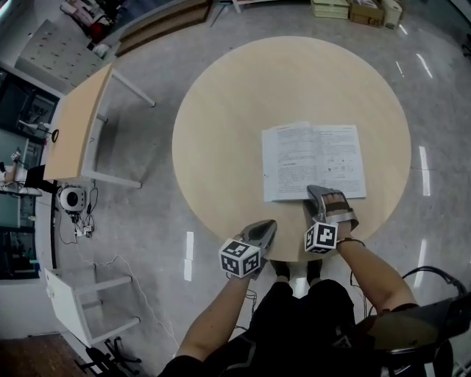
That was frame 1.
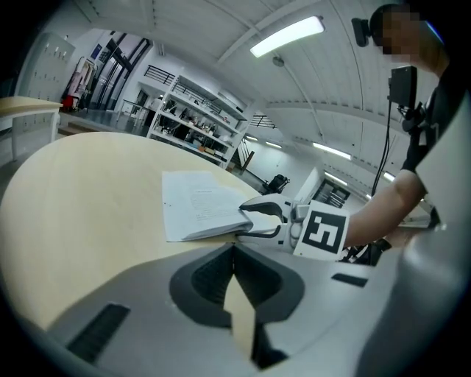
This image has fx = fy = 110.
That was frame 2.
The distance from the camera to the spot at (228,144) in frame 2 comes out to 2.67 metres.
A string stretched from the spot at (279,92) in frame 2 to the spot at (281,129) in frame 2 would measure 1.69 metres.
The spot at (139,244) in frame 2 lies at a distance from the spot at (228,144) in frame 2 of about 2.82 metres.
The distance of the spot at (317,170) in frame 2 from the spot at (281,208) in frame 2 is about 5.74 metres.
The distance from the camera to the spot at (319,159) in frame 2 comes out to 4.16 metres.
